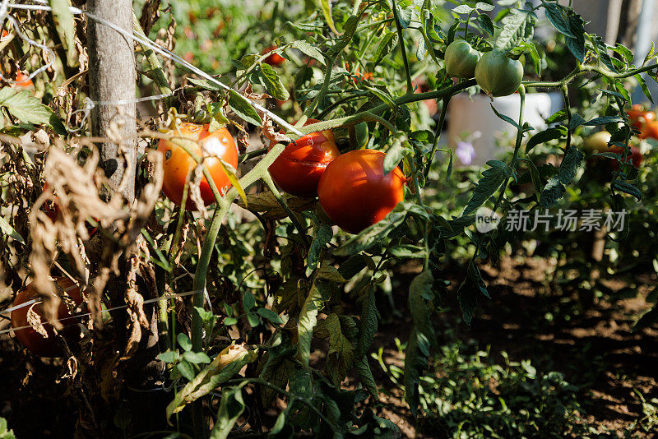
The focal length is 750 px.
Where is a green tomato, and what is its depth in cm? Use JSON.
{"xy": [498, 73], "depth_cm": 67.2}
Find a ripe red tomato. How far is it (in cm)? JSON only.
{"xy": [187, 164], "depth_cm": 68.0}
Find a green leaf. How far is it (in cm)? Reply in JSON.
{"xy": [418, 336], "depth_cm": 59.3}
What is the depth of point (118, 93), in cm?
67.4
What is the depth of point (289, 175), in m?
0.759
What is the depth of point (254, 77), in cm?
73.5
